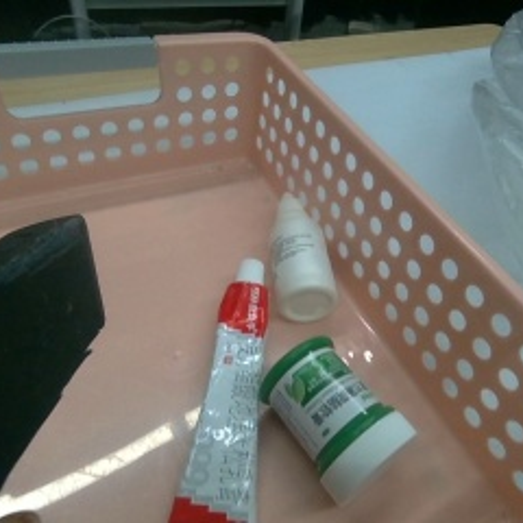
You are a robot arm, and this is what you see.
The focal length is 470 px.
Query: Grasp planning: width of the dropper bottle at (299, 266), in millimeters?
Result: roughly 29mm
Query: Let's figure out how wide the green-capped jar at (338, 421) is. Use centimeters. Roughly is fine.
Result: roughly 3cm
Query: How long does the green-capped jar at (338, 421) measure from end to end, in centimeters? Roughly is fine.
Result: roughly 5cm
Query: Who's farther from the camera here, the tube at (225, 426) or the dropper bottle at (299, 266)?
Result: the dropper bottle
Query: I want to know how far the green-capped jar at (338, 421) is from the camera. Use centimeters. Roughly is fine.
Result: roughly 17cm
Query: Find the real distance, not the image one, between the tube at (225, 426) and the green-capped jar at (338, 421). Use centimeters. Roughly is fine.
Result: roughly 5cm
